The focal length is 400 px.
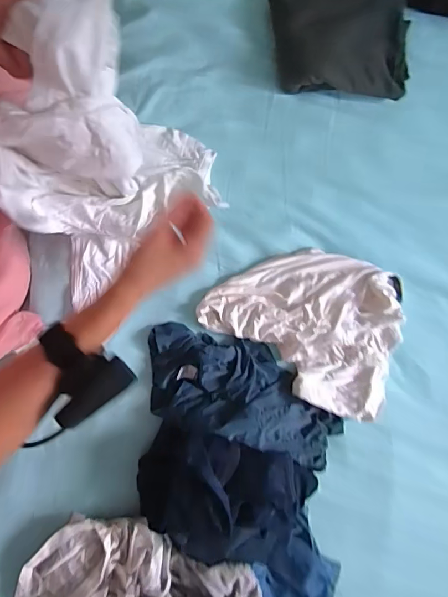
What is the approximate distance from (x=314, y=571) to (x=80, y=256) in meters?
0.617

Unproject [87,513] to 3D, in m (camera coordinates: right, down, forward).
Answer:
(-0.225, 0.315, 0.680)

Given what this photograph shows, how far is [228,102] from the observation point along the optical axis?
0.716 metres

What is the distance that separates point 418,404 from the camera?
0.794m

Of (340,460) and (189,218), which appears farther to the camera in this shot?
(340,460)

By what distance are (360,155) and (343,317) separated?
0.316 metres

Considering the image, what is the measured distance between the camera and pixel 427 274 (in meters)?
0.789

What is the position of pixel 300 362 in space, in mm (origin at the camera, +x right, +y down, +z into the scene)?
(118, 88, 747)

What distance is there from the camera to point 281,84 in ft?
2.366

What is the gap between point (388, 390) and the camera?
31.01 inches

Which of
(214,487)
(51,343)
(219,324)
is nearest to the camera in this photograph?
(51,343)

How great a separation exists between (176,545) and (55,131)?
640mm

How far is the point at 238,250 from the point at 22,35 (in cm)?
50.0

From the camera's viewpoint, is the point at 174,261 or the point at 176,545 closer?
the point at 174,261

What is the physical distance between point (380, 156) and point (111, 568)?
0.834 m

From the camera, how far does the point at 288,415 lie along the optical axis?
719 millimetres

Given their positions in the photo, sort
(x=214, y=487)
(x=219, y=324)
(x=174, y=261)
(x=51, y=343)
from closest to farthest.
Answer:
(x=51, y=343) → (x=174, y=261) → (x=214, y=487) → (x=219, y=324)

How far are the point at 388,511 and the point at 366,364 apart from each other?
0.773ft

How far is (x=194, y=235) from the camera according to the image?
0.404 meters

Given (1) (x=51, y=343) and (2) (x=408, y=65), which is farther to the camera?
(2) (x=408, y=65)

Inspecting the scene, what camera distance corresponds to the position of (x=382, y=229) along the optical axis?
2.582ft

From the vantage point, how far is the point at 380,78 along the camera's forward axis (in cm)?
72.6

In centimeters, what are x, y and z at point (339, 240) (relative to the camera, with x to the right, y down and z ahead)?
(20.0, -12.6, 76.4)
